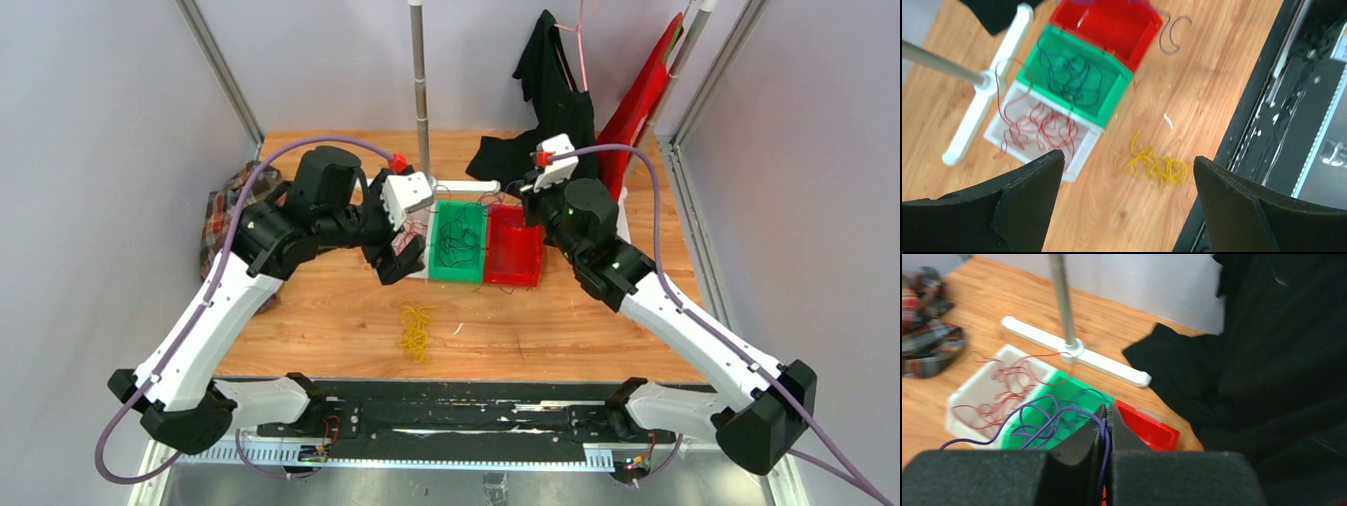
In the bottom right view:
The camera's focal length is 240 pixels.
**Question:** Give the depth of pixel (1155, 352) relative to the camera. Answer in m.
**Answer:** 0.528 meters

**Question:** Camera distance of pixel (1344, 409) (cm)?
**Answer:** 12.2 centimeters

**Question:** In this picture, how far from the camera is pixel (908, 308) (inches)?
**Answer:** 18.0 inches

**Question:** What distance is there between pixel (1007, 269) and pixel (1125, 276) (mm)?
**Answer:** 382 millimeters

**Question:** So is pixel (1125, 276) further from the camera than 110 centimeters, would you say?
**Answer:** No

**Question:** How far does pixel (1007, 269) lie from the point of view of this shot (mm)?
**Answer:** 703 millimeters

